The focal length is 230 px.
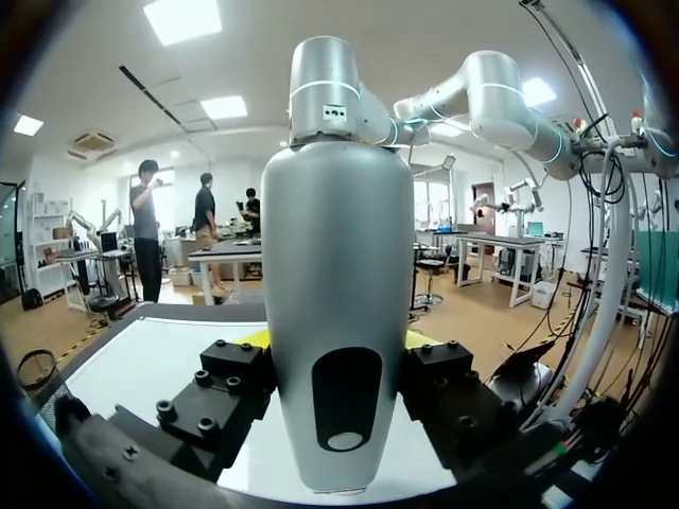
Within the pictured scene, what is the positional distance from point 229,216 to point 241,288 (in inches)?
109.66

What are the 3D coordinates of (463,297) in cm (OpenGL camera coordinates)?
(157.6, -62.4, -250.7)

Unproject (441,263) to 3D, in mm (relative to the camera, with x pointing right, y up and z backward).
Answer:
(1215, -177, -2469)

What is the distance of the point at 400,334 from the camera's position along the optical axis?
0.079 metres

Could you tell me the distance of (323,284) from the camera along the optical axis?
67 mm

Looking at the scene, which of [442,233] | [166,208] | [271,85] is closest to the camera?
[271,85]

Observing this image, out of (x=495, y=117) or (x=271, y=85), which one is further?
(x=271, y=85)

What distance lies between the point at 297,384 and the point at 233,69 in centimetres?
267.9

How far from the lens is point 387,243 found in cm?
7.0

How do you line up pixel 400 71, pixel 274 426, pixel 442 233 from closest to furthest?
1. pixel 274 426
2. pixel 400 71
3. pixel 442 233

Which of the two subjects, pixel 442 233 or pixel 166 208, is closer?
pixel 442 233

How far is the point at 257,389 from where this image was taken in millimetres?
72

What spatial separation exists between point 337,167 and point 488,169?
262.27 inches

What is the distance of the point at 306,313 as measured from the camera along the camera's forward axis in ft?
0.227

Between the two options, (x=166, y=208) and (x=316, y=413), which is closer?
(x=316, y=413)

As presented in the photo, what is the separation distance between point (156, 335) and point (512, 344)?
2128 mm

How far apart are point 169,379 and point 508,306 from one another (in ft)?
9.431

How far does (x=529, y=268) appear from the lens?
233.1 cm

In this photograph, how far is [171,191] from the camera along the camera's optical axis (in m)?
4.166

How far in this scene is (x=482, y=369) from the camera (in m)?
1.119

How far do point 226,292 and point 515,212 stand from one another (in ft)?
14.506

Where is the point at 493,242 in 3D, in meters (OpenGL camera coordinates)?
(1.866, 0.076, -2.251)

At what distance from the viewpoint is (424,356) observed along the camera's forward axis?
7.6 cm
